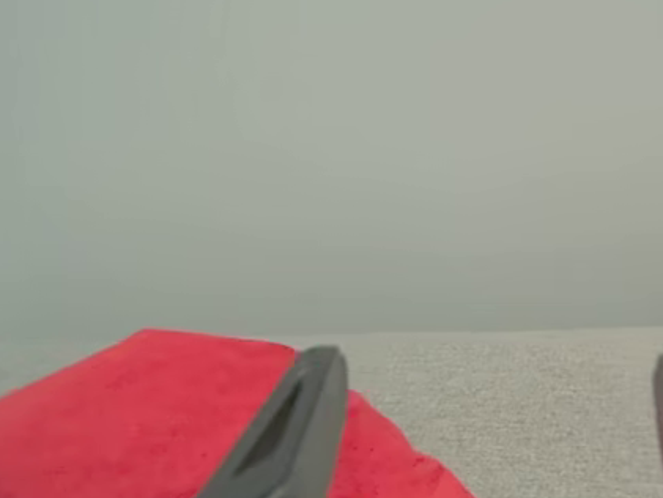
<question>Depth difference? the spot at (641, 423) vs. the garment at pixel (92, 495). Answer in centimeters.</question>
<answer>About 10.0 cm</answer>
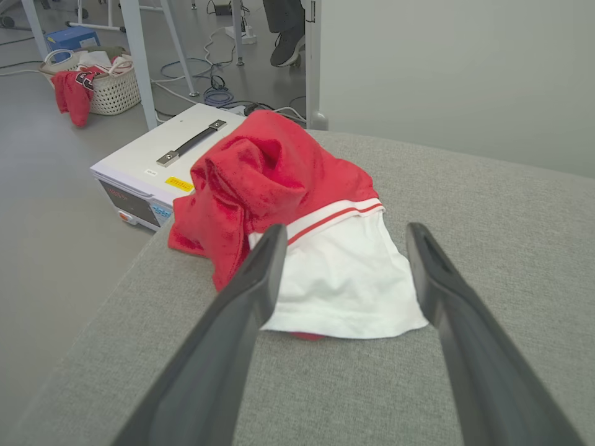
<question>Depth difference? the handle at pixel (193, 143) vs. the pale wall at pixel (526, 80). Answer in centimeters.</question>
<answer>About 27.0 cm</answer>
